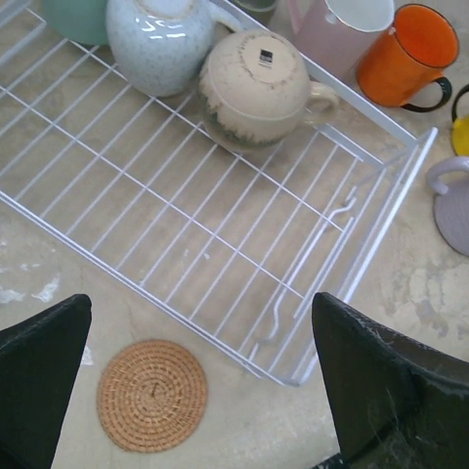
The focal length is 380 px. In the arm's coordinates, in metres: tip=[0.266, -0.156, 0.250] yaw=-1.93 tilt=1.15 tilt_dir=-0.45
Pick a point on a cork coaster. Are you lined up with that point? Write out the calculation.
Cork coaster: at (152, 393)
Spot straight below the gripper: (162, 335)
Gap right in the image ≈ -0.007 m
Gap up in the image ≈ -0.052 m
Image right, in the arm's axes = (cos(yaw), sin(yaw)) = (cos(-1.93), sin(-1.93)) = (-0.352, -0.936)
Image up, in the arm's axes = (-sin(yaw), cos(yaw)) = (0.936, -0.352)
Move = gap right × image right + gap up × image up = -0.007 × (-0.352, -0.936) + (-0.052) × (0.936, -0.352) = (-0.046, 0.025) m
Goal = tip + move = (0.266, -0.156) + (-0.046, 0.025) = (0.220, -0.131) m
Length of the move = √((-0.046)² + 0.025²) = 0.052 m
Lined up (within 0.02 m)? 0.052 ≥ 0.02, so no
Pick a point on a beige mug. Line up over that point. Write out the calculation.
Beige mug: at (257, 90)
Spot straight below the gripper: (162, 335)
Gap right in the image ≈ 0.058 m
Gap up in the image ≈ 0.185 m
Image right, in the arm's axes = (cos(yaw), sin(yaw)) = (cos(-1.93), sin(-1.93)) = (-0.352, -0.936)
Image up, in the arm's axes = (-sin(yaw), cos(yaw)) = (0.936, -0.352)
Move = gap right × image right + gap up × image up = 0.058 × (-0.352, -0.936) + 0.185 × (0.936, -0.352) = (0.153, -0.119) m
Goal = tip + move = (0.266, -0.156) + (0.153, -0.119) = (0.419, -0.275) m
Length of the move = √(0.153² + (-0.119)²) = 0.194 m
Lined up before moving (within 0.02 m)? 0.194 ≥ 0.02, so no
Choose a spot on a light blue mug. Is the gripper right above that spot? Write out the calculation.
Light blue mug: at (78, 20)
Spot straight below the gripper: (162, 335)
Gap right in the image ≈ -0.098 m
Gap up in the image ≈ 0.285 m
Image right, in the arm's axes = (cos(yaw), sin(yaw)) = (cos(-1.93), sin(-1.93)) = (-0.352, -0.936)
Image up, in the arm's axes = (-sin(yaw), cos(yaw)) = (0.936, -0.352)
Move = gap right × image right + gap up × image up = -0.098 × (-0.352, -0.936) + 0.285 × (0.936, -0.352) = (0.301, -0.009) m
Goal = tip + move = (0.266, -0.156) + (0.301, -0.009) = (0.567, -0.165) m
Length of the move = √(0.301² + (-0.009)²) = 0.301 m
Lined up (within 0.02 m)? 0.301 ≥ 0.02, so no
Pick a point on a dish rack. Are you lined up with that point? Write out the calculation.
Dish rack: at (222, 236)
Spot straight below the gripper: (162, 335)
Gap right in the image ≈ 0.058 m
Gap up in the image ≈ 0.103 m
Image right, in the arm's axes = (cos(yaw), sin(yaw)) = (cos(-1.93), sin(-1.93)) = (-0.352, -0.936)
Image up, in the arm's axes = (-sin(yaw), cos(yaw)) = (0.936, -0.352)
Move = gap right × image right + gap up × image up = 0.058 × (-0.352, -0.936) + 0.103 × (0.936, -0.352) = (0.076, -0.091) m
Goal = tip + move = (0.266, -0.156) + (0.076, -0.091) = (0.342, -0.247) m
Length of the move = √(0.076² + (-0.091)²) = 0.119 m
Lined up (within 0.02 m)? 0.119 ≥ 0.02, so no
